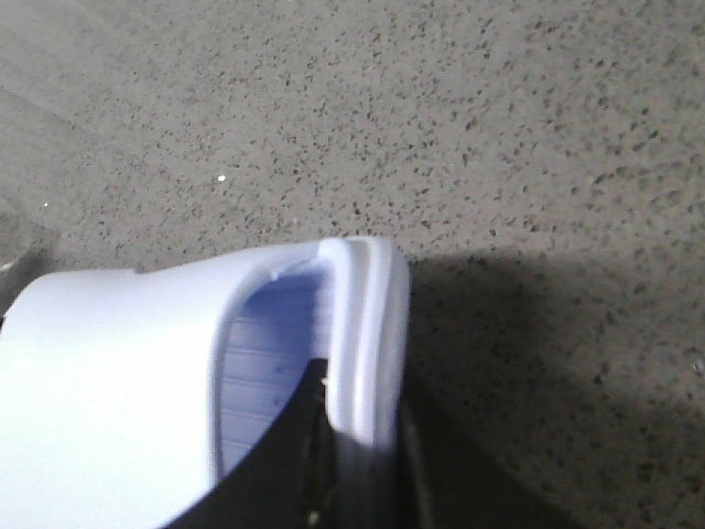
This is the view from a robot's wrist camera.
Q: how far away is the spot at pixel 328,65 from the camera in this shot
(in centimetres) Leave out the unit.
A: 25.3
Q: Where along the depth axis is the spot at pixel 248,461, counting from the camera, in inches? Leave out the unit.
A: 3.0
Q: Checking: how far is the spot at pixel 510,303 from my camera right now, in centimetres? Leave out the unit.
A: 16.4
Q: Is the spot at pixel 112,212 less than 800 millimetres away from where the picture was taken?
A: yes
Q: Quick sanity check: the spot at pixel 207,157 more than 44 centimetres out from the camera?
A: no
